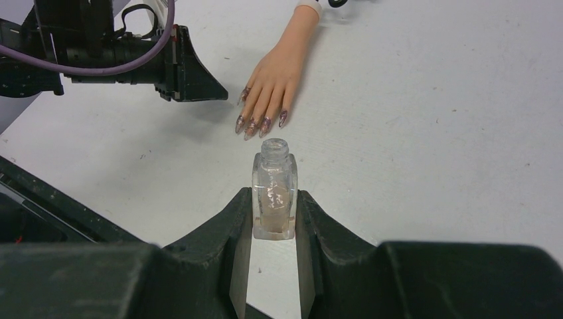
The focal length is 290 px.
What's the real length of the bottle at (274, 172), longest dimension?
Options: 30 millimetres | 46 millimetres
46 millimetres
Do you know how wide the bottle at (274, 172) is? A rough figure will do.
20 millimetres
